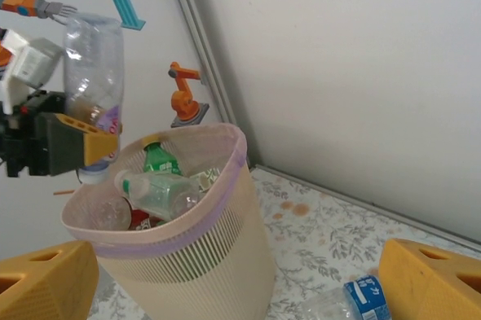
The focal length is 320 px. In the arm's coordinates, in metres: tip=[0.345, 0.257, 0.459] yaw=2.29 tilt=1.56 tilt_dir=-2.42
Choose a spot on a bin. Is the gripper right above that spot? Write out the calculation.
Bin: pixel (198, 270)
Where the gripper would land: below the image
Gap right in the image ≈ -0.120 m
Gap up in the image ≈ 0.218 m
Image right, in the arm's axes = (cos(yaw), sin(yaw)) = (cos(2.29), sin(2.29)) = (-0.659, 0.752)
Image up, in the arm's axes = (-sin(yaw), cos(yaw)) = (-0.752, -0.659)
Move = gap right × image right + gap up × image up = -0.120 × (-0.659, 0.752) + 0.218 × (-0.752, -0.659) = (-0.085, -0.234) m
New position = tip + move = (0.345, 0.257) + (-0.085, -0.234) = (0.260, 0.023) m
Length of the move = √((-0.085)² + (-0.234)²) = 0.249 m
Lined up (within 0.02 m)? 0.249 ≥ 0.02, so no
